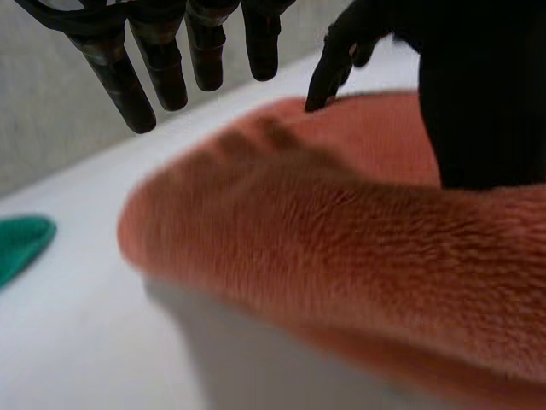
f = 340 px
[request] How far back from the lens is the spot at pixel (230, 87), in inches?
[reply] 29
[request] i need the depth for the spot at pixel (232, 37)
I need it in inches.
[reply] 28
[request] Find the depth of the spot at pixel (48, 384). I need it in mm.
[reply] 178
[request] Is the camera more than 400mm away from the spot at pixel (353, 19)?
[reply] No.
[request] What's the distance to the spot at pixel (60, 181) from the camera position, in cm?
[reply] 56
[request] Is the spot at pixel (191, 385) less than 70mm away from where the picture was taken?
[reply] No.
